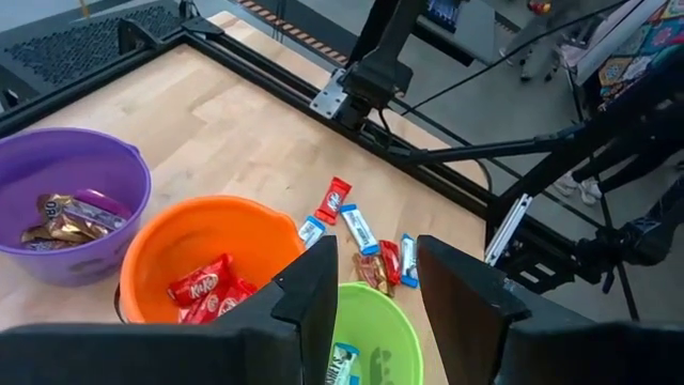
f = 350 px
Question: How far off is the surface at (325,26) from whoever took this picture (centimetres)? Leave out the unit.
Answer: 264.9

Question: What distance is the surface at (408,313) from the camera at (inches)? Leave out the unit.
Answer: 21.0

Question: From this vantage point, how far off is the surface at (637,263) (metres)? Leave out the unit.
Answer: 0.686

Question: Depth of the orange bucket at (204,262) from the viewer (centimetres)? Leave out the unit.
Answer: 41.6

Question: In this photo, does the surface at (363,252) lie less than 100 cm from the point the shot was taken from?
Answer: yes

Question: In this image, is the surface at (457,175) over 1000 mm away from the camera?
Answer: no

